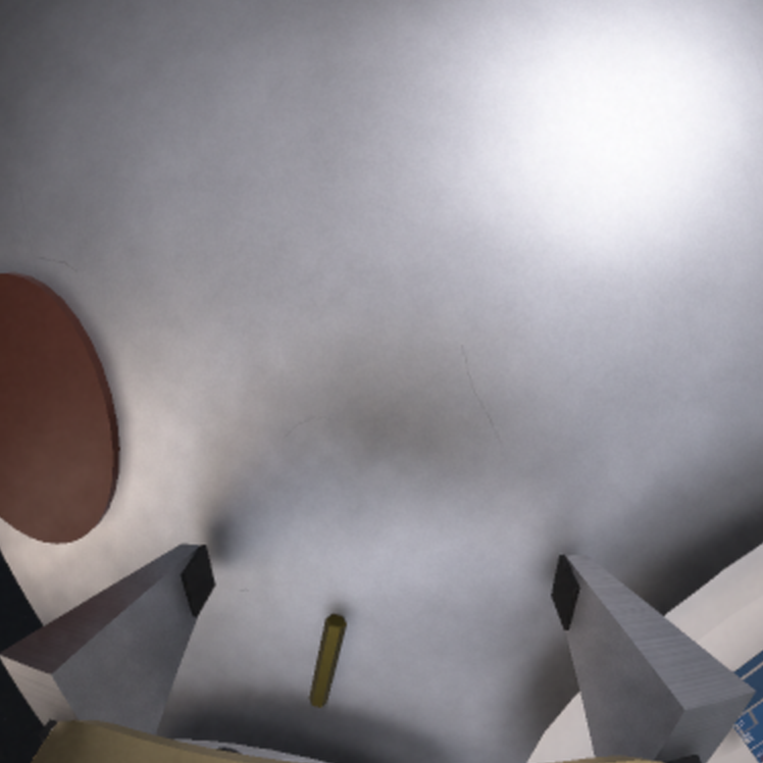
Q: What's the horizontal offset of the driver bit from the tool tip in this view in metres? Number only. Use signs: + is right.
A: -0.019
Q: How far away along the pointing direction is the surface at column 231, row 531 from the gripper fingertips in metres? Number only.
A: 0.005
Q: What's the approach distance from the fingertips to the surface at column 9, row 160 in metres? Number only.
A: 0.005
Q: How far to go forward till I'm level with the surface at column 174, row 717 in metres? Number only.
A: 0.009
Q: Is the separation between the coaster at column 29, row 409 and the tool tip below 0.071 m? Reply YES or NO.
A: NO.
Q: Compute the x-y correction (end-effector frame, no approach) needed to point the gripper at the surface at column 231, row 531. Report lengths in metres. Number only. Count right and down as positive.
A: [-0.046, -0.011]
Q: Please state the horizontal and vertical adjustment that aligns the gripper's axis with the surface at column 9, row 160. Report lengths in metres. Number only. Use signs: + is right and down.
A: [-0.124, -0.139]
